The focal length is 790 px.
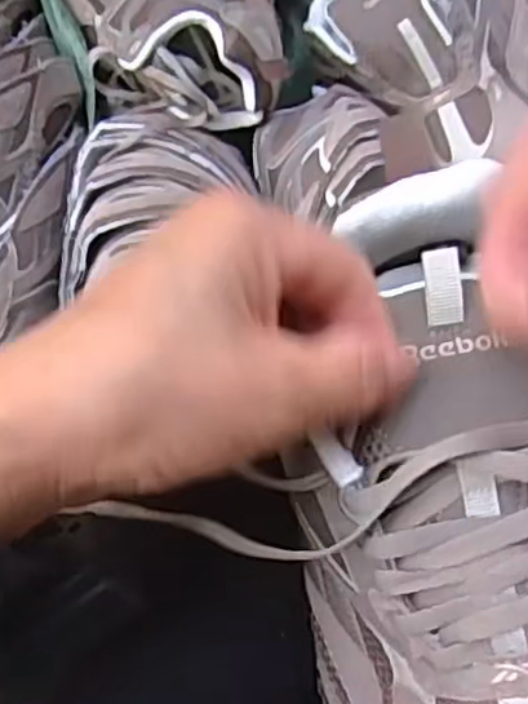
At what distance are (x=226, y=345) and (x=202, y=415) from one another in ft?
0.059

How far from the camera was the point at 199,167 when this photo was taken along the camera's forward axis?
0.693 m

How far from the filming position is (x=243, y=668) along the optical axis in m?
0.302

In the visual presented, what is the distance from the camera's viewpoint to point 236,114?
2.347 ft

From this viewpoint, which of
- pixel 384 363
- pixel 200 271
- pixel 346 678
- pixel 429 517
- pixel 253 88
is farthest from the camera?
pixel 253 88

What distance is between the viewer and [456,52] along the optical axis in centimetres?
70.5

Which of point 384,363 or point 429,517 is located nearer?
point 384,363

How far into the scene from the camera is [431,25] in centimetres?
70.3

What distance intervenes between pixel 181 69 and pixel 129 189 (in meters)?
0.112

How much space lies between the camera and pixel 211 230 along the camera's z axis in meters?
0.199

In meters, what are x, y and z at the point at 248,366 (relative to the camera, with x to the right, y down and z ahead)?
(-0.004, 0.004, 0.191)

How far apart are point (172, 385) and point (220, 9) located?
1.764 ft

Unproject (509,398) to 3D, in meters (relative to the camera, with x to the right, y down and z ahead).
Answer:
(0.074, 0.015, 0.249)

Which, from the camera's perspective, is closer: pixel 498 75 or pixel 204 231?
pixel 204 231

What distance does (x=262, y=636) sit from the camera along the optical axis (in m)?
0.307

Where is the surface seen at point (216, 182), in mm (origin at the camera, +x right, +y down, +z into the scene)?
(-43, -141, 693)

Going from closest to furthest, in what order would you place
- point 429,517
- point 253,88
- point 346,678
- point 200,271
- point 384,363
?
point 200,271 → point 384,363 → point 429,517 → point 346,678 → point 253,88

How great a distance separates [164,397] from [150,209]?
47.8 cm

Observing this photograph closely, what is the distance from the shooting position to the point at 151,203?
2.099 ft

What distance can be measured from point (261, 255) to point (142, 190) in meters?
0.466

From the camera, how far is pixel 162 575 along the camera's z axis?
0.303 meters

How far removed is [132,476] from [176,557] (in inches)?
5.20

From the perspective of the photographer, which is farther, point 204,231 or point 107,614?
point 107,614
